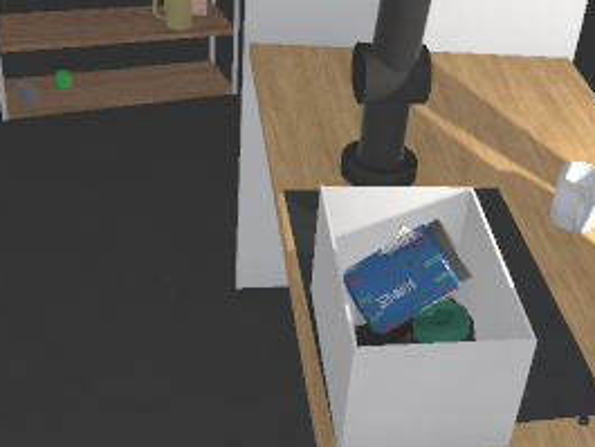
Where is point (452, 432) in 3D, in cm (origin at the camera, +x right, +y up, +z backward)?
(17.3, -23.9, -108.2)

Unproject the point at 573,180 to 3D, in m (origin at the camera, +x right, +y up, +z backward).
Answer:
(0.442, 0.070, -1.509)

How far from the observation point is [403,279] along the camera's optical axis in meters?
1.041

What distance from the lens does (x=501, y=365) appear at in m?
1.026

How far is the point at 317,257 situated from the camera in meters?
1.258

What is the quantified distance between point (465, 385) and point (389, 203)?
0.301 metres

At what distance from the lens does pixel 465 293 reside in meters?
1.270

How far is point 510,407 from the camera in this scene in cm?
106.9

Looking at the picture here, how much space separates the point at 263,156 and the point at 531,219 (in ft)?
2.428

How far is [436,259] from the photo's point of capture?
103.5cm

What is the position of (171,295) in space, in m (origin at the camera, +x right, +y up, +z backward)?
(-0.274, -0.161, -2.257)

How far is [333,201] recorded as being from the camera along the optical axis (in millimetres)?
1240

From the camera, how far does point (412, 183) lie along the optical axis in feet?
5.076

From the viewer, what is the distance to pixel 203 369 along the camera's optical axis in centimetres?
207.0
